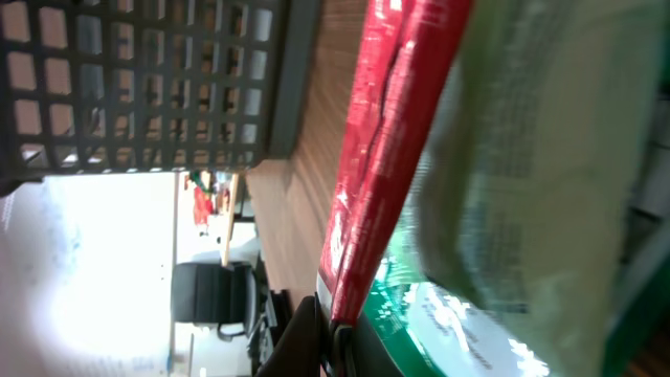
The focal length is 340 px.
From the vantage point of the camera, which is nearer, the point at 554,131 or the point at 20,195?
the point at 554,131

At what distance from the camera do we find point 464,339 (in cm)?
11.9

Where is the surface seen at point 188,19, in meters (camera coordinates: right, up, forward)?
(-0.122, 0.144, 0.288)

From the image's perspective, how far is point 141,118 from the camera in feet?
1.01

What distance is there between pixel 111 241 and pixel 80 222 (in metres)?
0.24

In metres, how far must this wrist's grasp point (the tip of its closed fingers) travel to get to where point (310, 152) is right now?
0.24

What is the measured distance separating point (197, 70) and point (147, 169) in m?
0.11

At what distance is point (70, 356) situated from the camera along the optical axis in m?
2.82

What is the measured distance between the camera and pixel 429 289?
13.4cm

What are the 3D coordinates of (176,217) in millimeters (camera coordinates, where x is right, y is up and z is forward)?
(-1121, -214, 2444)

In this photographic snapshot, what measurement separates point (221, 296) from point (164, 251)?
688 mm

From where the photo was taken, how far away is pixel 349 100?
249 mm

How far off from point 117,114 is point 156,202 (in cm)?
236.9

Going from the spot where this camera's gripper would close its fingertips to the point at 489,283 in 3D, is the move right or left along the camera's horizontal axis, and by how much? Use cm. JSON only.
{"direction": "right", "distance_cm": 3.2}

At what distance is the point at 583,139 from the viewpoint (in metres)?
0.07

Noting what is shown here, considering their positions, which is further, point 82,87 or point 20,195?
point 20,195

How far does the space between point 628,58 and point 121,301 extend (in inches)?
130.54

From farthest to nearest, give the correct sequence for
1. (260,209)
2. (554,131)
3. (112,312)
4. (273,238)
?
(112,312)
(260,209)
(273,238)
(554,131)

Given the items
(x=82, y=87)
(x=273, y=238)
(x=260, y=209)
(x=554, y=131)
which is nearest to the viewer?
(x=554, y=131)

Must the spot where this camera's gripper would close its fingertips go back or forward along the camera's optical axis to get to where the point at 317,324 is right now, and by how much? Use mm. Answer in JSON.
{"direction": "back", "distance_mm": 20}

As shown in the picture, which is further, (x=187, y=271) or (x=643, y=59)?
(x=187, y=271)

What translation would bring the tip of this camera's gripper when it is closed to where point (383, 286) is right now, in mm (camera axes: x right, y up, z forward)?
(24, -11, 63)

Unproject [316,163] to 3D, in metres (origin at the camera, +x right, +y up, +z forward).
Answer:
(-0.014, 0.022, 0.309)

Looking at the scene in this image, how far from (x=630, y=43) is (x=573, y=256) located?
1.67 inches

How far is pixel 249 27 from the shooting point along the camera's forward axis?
0.31m

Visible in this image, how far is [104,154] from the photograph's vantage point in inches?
12.20

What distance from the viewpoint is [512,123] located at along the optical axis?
62 mm
